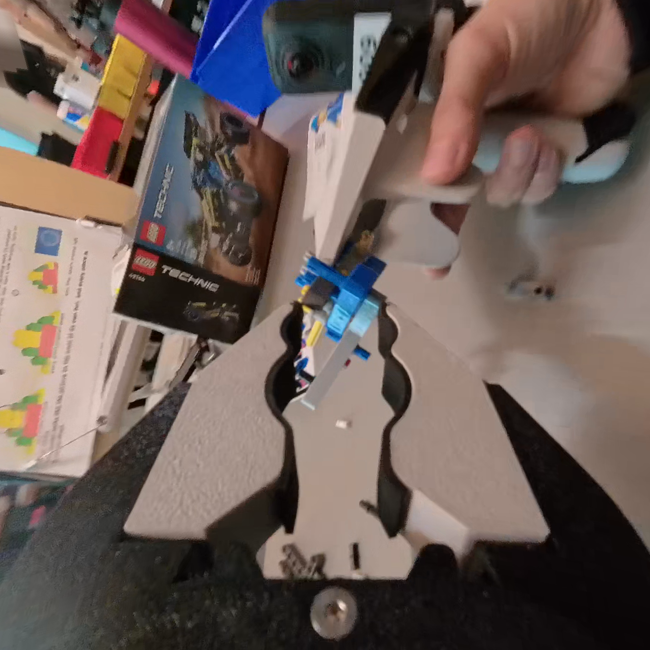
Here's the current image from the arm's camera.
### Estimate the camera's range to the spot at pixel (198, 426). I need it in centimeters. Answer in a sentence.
The range from the camera to the spot at pixel (198, 426) is 8.3 cm.

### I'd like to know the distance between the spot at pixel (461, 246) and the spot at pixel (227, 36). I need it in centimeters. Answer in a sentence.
The 3D distance between the spot at pixel (461, 246) and the spot at pixel (227, 36) comes to 42.0 cm.

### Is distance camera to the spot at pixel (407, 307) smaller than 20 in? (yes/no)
Yes.

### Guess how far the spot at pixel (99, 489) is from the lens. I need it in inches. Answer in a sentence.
The camera is separated from the spot at pixel (99, 489) by 2.7 in.

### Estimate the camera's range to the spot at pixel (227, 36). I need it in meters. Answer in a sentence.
The z-distance from the camera to the spot at pixel (227, 36) is 0.484 m.

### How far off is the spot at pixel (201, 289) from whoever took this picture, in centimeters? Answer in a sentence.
In camera coordinates, the spot at pixel (201, 289) has a depth of 40.7 cm.

